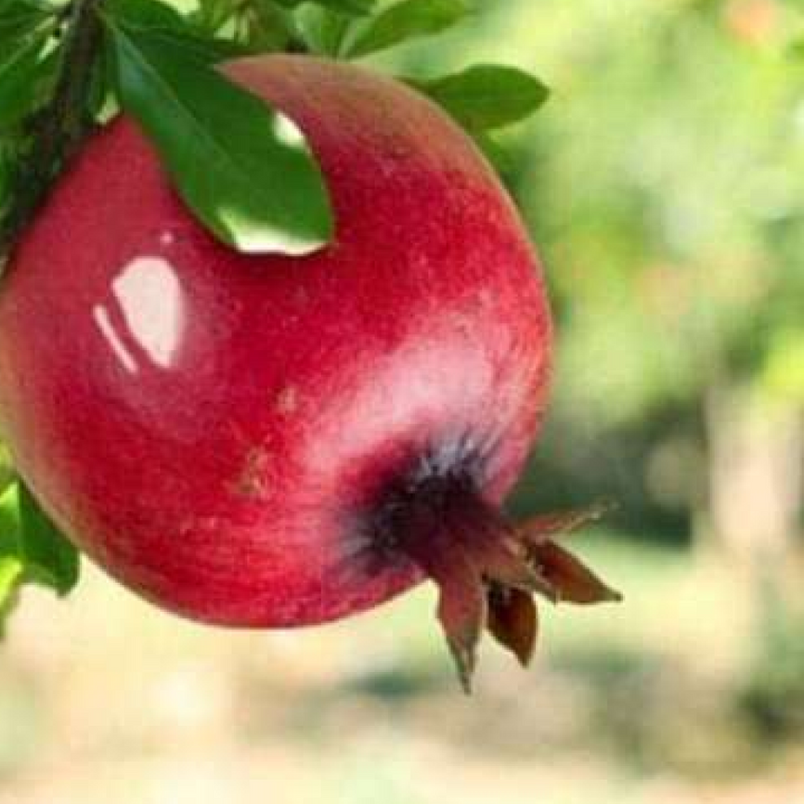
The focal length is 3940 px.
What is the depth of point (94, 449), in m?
0.552
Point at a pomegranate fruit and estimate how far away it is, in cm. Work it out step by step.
Location: (291, 377)
Edges: (13, 259), (614, 597)
Size in pixels = sqrt((614 - 13)^2 + (597 - 259)^2) = 690 px
Real size ≈ 9.7 cm
Distance from the camera = focal length * real size / size in pixels = 3940 * 9.7 / 690 = 55.4 cm
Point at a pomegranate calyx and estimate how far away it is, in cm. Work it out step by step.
Location: (501, 576)
Edges: (439, 592), (578, 560)
Size in pixels = sqrt((578 - 439)^2 + (592 - 560)^2) = 143 px
Real size ≈ 2.0 cm
Distance from the camera = focal length * real size / size in pixels = 3940 * 2.0 / 143 = 55.1 cm
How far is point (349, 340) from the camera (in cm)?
54.5
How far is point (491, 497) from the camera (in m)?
0.569
